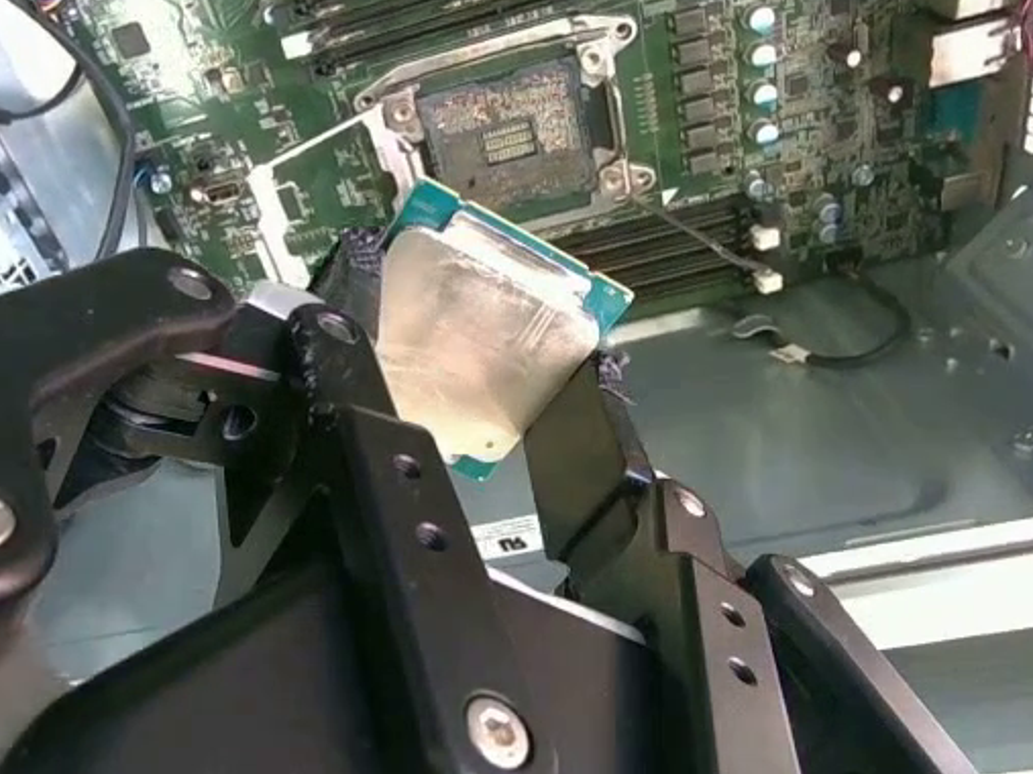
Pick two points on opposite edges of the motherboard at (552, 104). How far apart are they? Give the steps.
Real span ≈ 30.6 cm
Endpoints: (129, 104), (981, 104)
Span in the image = 981 - 129 = 852 px
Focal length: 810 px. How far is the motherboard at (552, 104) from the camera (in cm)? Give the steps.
Depth = focal length × real span / span in the image = 810 × 30.6 / 852 = 29.1 cm
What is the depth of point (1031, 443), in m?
0.238
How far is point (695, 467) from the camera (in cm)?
27.6
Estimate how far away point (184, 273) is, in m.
0.105
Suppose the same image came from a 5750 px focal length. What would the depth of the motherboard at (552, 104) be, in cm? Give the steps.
Depth = focal length × real span / span in the image = 5750 × 30.6 / 852 = 206.5 cm
